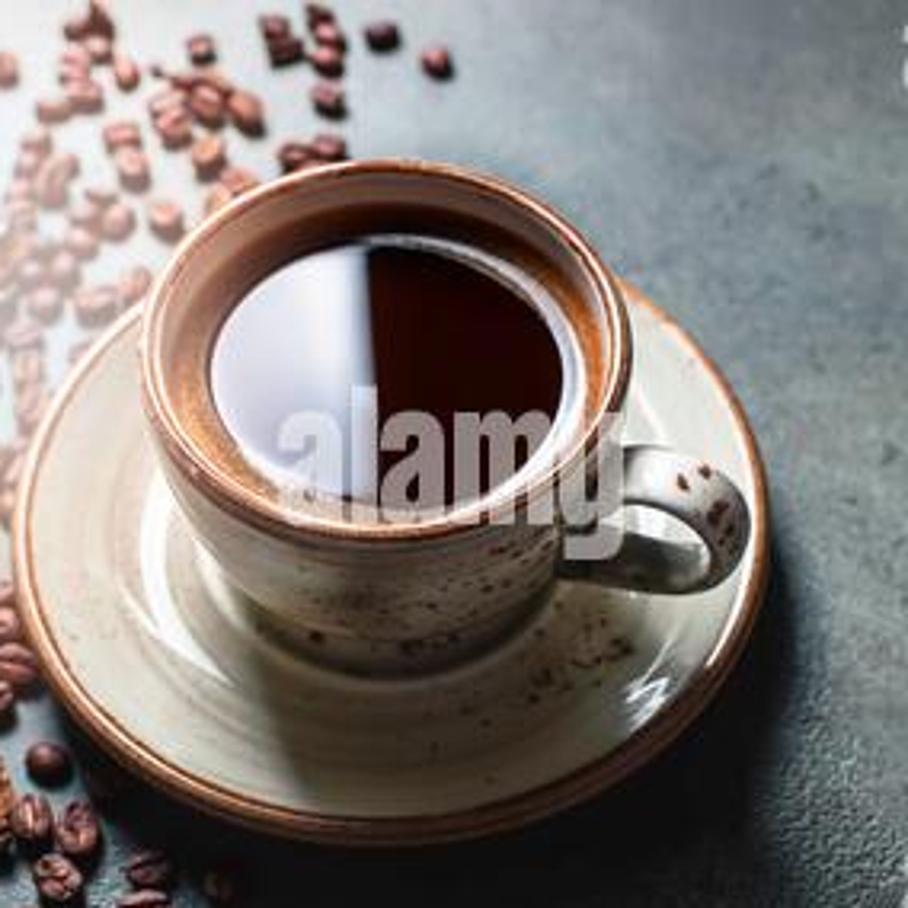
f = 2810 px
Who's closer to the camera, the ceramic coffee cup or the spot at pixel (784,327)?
the ceramic coffee cup
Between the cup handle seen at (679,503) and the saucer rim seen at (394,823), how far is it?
8.2 centimeters
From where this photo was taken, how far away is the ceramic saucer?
55.4 centimeters
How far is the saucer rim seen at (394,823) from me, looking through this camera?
53.7 centimeters
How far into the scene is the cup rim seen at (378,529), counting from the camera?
51.3 centimeters
